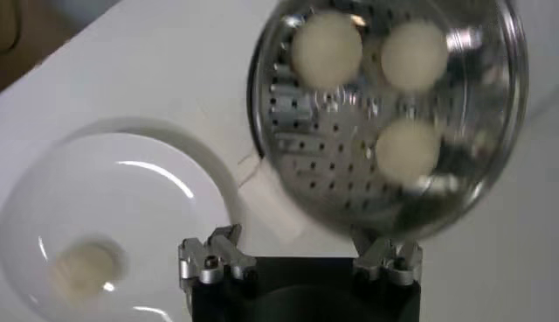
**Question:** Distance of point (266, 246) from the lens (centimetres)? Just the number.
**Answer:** 50.4

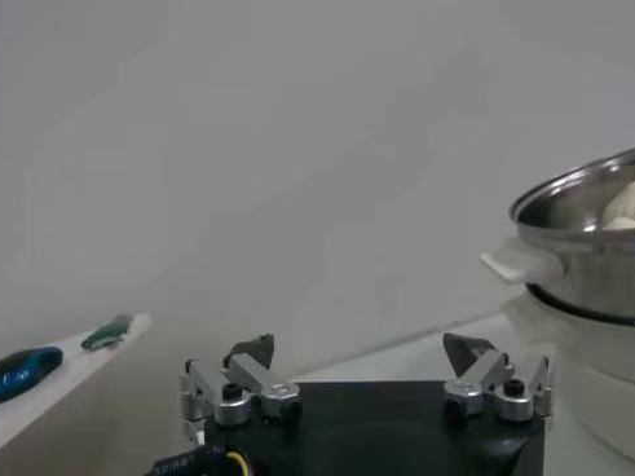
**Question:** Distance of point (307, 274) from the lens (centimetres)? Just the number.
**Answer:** 68.4

